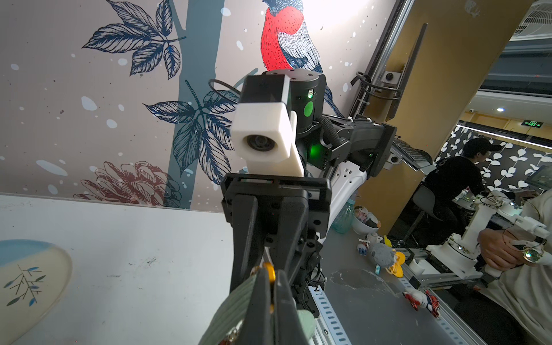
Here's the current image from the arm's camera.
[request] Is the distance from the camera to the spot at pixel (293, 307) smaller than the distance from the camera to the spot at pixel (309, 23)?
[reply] Yes
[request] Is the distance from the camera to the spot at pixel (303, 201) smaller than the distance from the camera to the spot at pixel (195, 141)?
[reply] Yes
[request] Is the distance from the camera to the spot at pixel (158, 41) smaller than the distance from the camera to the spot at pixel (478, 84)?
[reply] Yes
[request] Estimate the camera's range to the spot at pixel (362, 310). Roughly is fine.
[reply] 51 cm
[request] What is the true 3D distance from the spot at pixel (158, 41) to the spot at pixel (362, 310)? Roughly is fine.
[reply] 83 cm
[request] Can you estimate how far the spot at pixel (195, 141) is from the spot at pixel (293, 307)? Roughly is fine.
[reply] 62 cm
